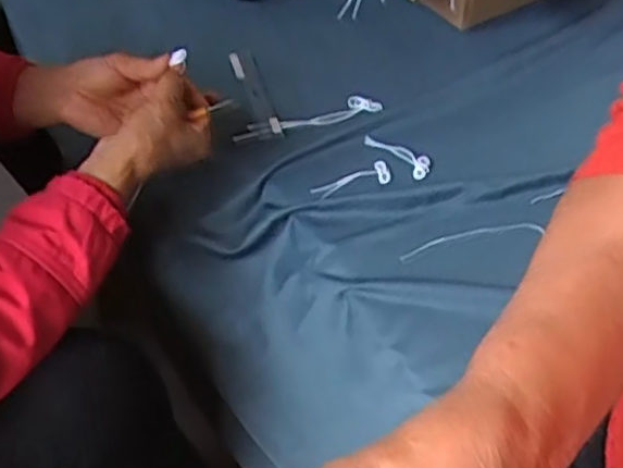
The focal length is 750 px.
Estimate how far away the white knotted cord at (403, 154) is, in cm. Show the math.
Opposite edges: (365, 135), (425, 177)
True size ≈ 7.6 cm
Size in the image = √((425 - 365)² + (177 - 135)²) = 73 px
Distance = focal length × true size / size in the image = 750 × 7.6 / 73 = 78.1 cm
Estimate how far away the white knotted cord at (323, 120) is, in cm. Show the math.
Opposite edges: (232, 140), (377, 101)
True size ≈ 15.8 cm
Size in the image = √((377 - 232)² + (140 - 101)²) = 150 px
Distance = focal length × true size / size in the image = 750 × 15.8 / 150 = 79.0 cm
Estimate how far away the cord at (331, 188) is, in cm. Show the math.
Opposite edges: (312, 194), (386, 162)
True size ≈ 8.2 cm
Size in the image = √((386 - 312)² + (194 - 162)²) = 81 px
Distance = focal length × true size / size in the image = 750 × 8.2 / 81 = 75.9 cm
